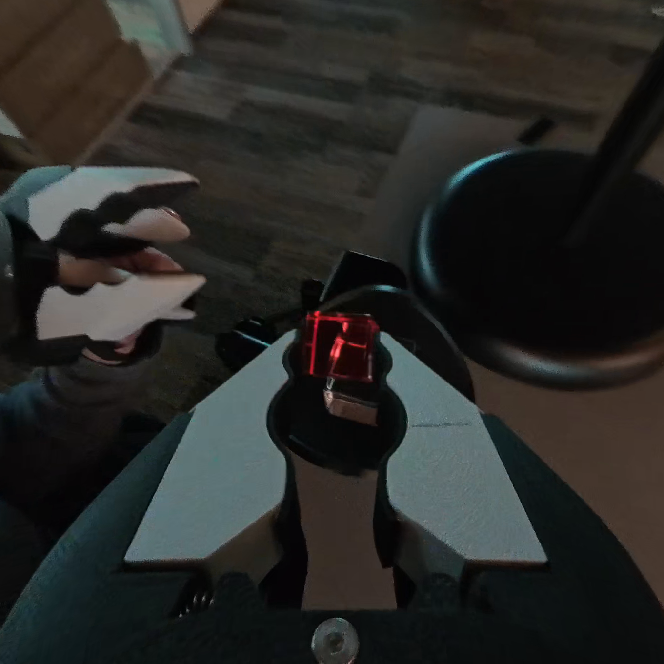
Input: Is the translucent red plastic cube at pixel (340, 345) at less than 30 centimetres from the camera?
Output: yes
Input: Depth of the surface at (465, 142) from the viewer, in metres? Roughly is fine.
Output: Looks like 0.44 metres.
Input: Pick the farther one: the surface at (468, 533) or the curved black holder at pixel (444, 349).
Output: The curved black holder at pixel (444, 349) is deeper.
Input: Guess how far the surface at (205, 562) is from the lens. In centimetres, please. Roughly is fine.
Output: About 6 centimetres from the camera.
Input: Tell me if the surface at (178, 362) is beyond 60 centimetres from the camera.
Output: yes
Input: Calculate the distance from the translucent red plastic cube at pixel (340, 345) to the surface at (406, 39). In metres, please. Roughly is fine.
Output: Straight line: 2.42 metres.
